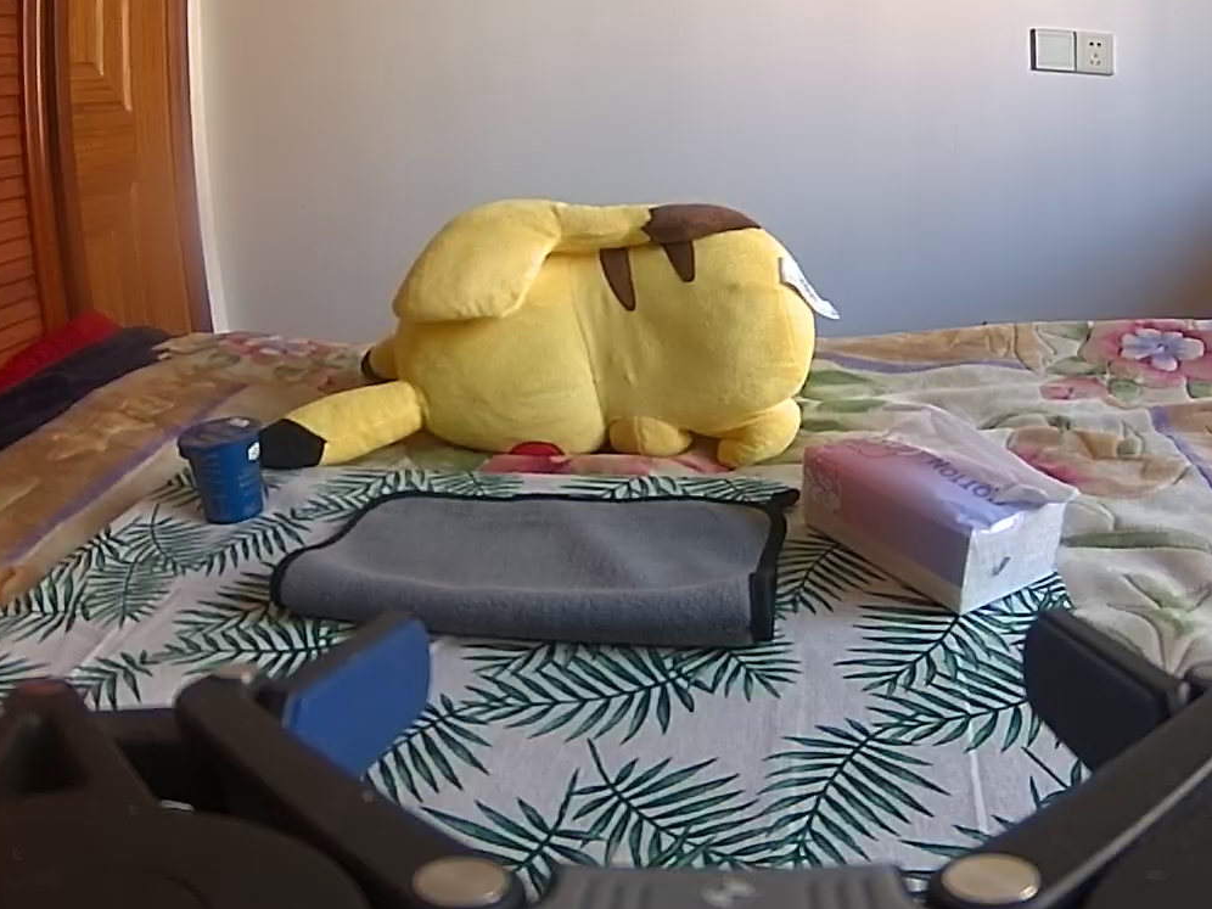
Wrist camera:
Q1. Does a 6 cm opening suffice to grasp the pink tissue pack across its width? (Y/N)
A1. N

Q2. What's the z-distance of the floral bedspread @ <1210, 533> from the camera? No need to be exact.
A2. 58 cm

Q3. What is the true length of the pink tissue pack, not its size in pixels? No need to be exact.
A3. 16 cm

Q4. Where along the depth axis is the pink tissue pack, counting from the camera? No need to be exact.
A4. 47 cm

